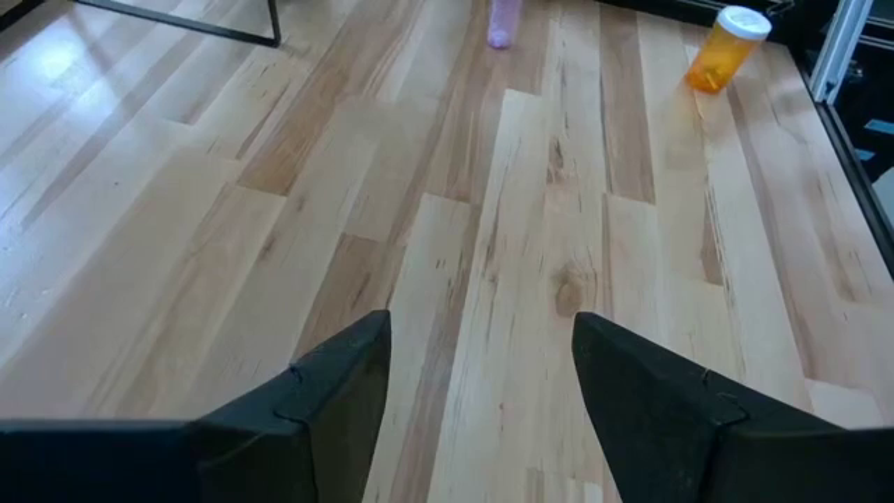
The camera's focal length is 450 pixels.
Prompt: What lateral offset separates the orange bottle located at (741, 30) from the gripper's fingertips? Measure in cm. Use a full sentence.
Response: Measured sideways from the fingers, the position of the orange bottle located at (741, 30) is 25.0 centimeters to the right.

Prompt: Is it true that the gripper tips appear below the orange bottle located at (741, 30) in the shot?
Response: Yes.

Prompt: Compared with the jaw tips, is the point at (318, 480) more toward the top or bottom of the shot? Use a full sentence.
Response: The point at (318, 480) is nearer the bottom of the shot than the jaw tips.

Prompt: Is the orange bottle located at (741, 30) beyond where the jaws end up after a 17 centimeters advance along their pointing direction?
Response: yes

